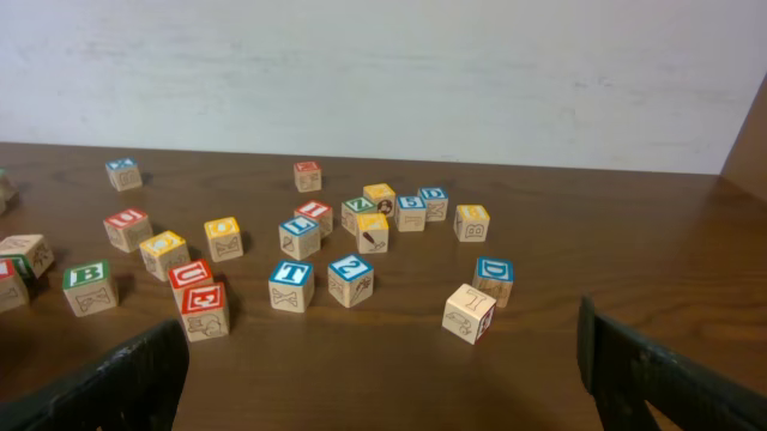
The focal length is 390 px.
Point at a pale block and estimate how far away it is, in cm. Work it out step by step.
Pixel: (470, 305)
Opposite edges: (456, 334), (479, 292)
Apparent span = sqrt((479 - 456)**2 + (334 - 292)**2) = 48 px
Physical span ~ 3.9 cm
Distance from the camera = focal length * physical span / apparent span = 390 * 3.9 / 48 = 31.7 cm
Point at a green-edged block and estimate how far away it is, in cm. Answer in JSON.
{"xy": [91, 273], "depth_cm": 31.4}
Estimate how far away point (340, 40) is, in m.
0.539
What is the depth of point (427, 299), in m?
0.354
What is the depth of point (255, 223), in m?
0.448
